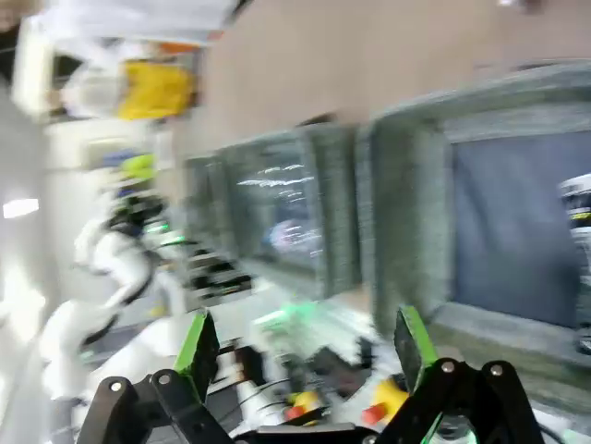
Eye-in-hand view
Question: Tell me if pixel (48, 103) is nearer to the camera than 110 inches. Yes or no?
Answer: yes

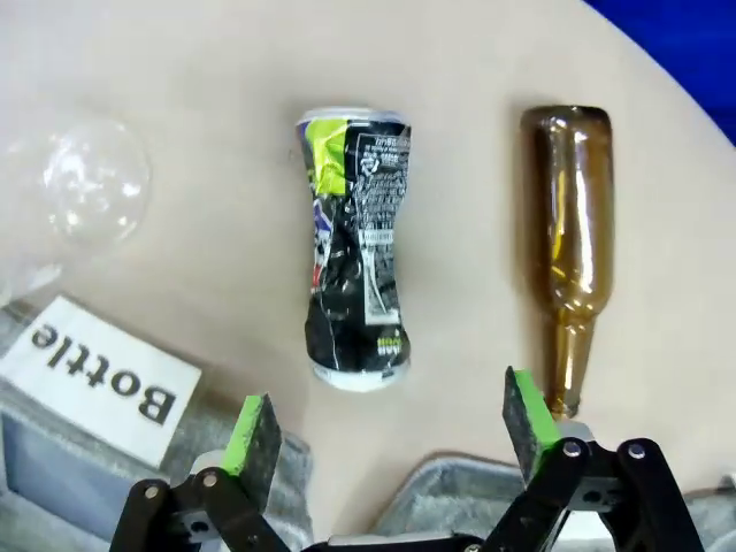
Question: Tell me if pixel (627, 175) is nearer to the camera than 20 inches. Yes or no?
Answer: yes

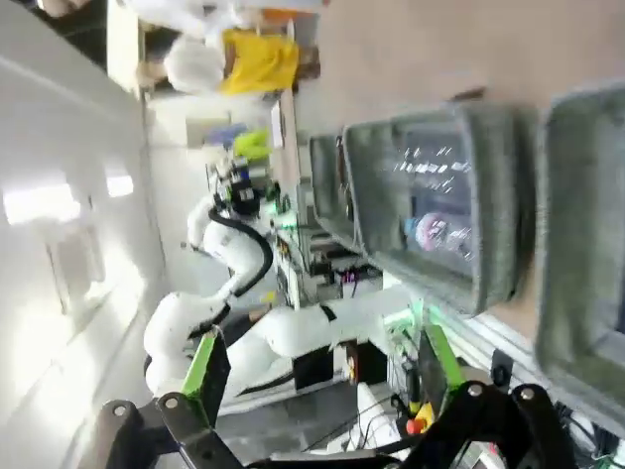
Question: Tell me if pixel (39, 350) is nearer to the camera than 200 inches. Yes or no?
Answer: yes

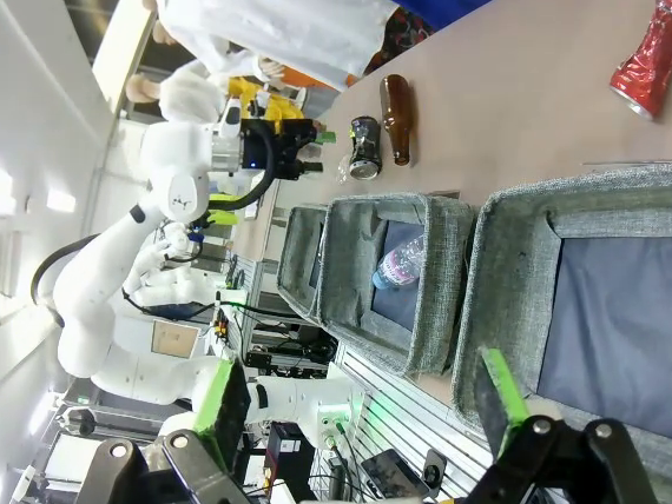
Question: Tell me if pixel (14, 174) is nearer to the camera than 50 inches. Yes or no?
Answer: no

